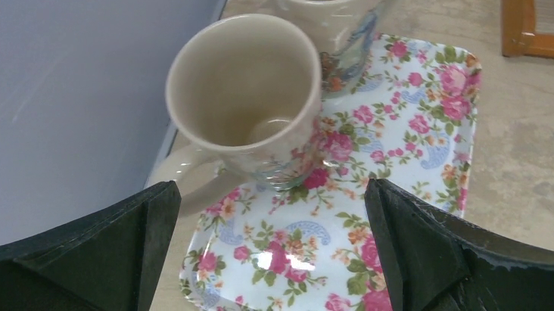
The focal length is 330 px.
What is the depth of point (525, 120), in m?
0.303
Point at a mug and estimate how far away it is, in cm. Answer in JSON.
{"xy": [244, 85], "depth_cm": 25.0}
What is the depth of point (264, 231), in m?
0.289
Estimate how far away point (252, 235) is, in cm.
28.9
